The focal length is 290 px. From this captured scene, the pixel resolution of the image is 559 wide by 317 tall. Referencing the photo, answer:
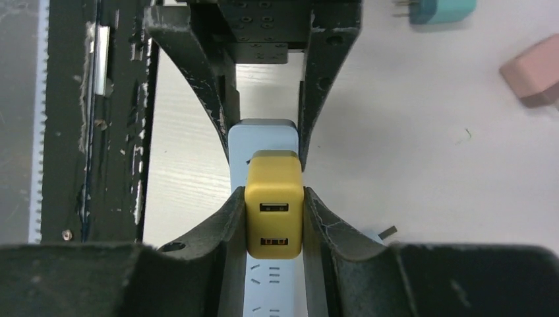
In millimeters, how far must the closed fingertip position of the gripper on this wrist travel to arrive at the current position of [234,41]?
88

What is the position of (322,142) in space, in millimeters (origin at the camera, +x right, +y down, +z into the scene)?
(43, -16, 276)

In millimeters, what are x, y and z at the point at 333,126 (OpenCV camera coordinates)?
(53, -32, 274)

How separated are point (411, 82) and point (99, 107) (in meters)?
0.314

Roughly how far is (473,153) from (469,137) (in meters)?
0.015

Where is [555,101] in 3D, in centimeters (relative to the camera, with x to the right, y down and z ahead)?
(22.5, -4.7, 22.9)

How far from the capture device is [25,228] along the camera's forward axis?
1.032 ft

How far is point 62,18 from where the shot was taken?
294 millimetres

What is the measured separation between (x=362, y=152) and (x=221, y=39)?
6.67 inches

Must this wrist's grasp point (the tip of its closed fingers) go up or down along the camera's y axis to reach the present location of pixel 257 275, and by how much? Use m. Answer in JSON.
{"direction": "down", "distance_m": 0.055}

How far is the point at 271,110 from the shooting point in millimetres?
279

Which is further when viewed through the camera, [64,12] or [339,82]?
[64,12]

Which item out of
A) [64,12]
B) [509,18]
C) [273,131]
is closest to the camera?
[273,131]

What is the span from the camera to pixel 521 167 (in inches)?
10.11

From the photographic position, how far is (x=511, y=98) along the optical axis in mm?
254

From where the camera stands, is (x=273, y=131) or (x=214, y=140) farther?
(x=214, y=140)

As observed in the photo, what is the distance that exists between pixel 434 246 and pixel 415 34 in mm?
280

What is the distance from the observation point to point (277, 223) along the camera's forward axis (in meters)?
0.124

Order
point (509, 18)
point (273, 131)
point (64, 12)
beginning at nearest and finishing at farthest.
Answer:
point (273, 131), point (509, 18), point (64, 12)

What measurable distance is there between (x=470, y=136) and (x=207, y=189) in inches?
10.10

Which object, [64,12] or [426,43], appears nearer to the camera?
[426,43]

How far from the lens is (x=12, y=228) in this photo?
0.317 metres

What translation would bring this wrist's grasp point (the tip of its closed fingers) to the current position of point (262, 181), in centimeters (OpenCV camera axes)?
(-0.5, -0.7, -2.6)

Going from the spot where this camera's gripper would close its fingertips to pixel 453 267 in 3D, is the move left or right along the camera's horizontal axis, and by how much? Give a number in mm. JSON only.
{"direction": "right", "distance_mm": 22}

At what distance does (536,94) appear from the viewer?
0.232 metres

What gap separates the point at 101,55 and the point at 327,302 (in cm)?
33.1

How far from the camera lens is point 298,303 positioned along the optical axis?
28.5cm
